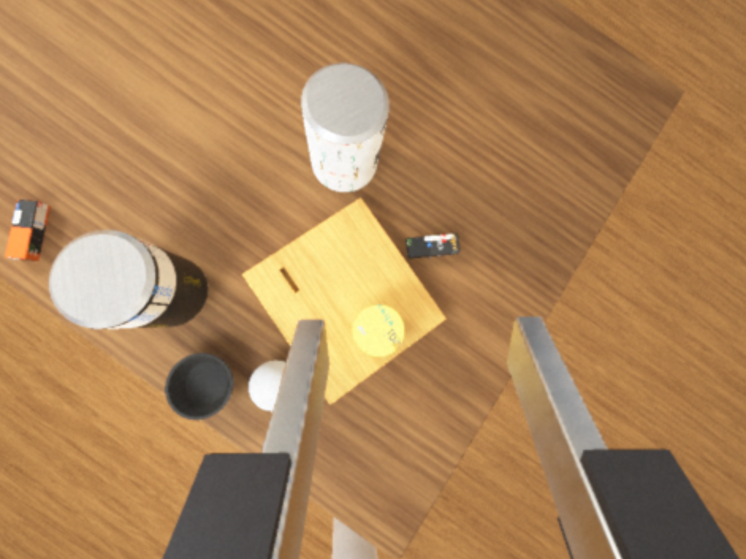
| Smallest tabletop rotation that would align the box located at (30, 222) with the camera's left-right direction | 85 degrees |
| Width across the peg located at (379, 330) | 0.044 m |
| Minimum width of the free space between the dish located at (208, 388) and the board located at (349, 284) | 0.054 m |
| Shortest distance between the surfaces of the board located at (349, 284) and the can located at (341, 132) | 0.013 m |
